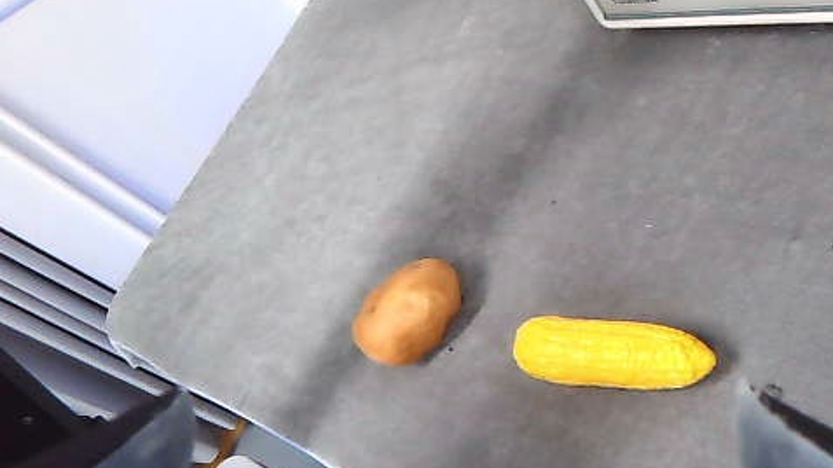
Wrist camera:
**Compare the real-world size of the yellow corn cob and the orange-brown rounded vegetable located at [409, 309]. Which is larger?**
The yellow corn cob

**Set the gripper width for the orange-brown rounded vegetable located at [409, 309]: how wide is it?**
62 mm

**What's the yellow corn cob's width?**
39 mm

